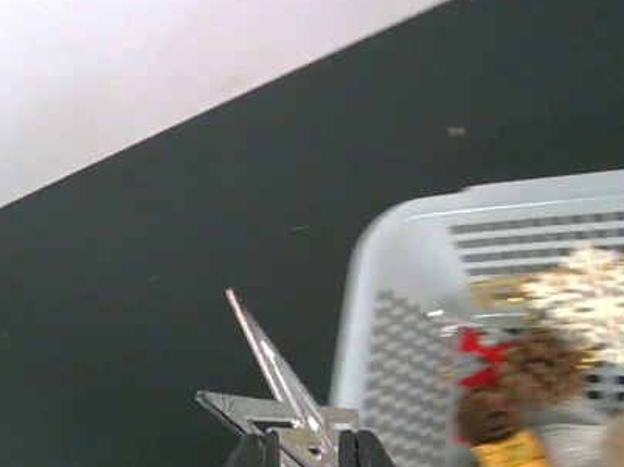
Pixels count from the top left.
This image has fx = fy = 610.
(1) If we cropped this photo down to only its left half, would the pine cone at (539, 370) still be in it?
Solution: no
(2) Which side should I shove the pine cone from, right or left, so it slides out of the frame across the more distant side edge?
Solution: right
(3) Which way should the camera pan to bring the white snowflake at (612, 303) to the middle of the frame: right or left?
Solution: right
